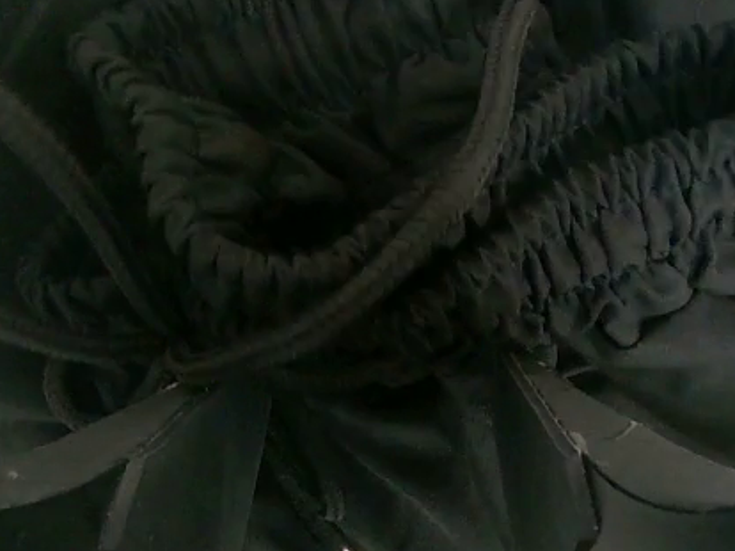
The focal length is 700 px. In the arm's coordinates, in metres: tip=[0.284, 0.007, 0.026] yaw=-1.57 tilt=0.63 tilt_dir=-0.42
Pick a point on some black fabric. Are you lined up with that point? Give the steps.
Black fabric: at (258, 48)
Going straight down, the gripper lands at: (387, 352)
Error right in the image ≈ -0.022 m
Error up in the image ≈ 0.062 m
Image right, in the arm's axes = (cos(yaw), sin(yaw)) = (cos(-1.57), sin(-1.57)) = (0.001, -1.000)
Image up, in the arm's axes = (-sin(yaw), cos(yaw)) = (1.000, 0.001)
Move = error right · image right + error up · image up = -0.022 · (0.001, -1.000) + 0.062 · (1.000, 0.001) = (0.062, 0.022) m
New position = tip + move = (0.284, 0.007) + (0.062, 0.022) = (0.346, 0.029) m
Length of the move = √(0.062² + 0.022²) = 0.066 m
Lined up (within 0.02 m)? 0.066 ≥ 0.02, so no
